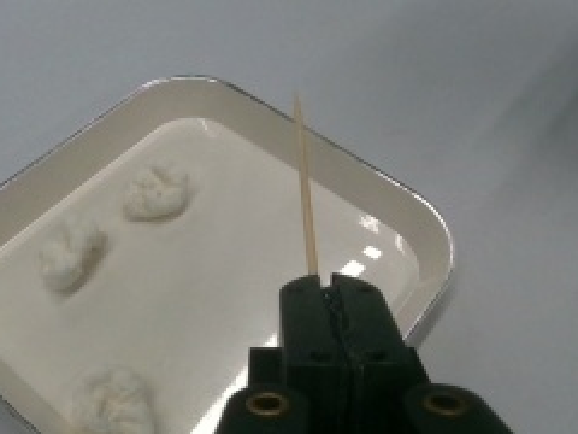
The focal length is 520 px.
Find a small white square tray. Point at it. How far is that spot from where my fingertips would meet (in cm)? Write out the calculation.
Where the fingertips would meet: pixel (319, 319), depth ≈ 11.2 cm
Small white square tray: pixel (172, 307), depth ≈ 18.9 cm
Ahead = object depth − fingertip depth = 18.9 − 11.2 = 7.7 cm
Right of the fingertips ≈ -4.6 cm
Down from the fingertips ≈ 0.0 cm
Total distance = √(ahead² + right² + down²) = √(7.7² + (-4.6)² + 0.0²) = 9.0 cm
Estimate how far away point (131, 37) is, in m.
0.269
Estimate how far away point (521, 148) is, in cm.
24.2
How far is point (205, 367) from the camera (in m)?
0.178
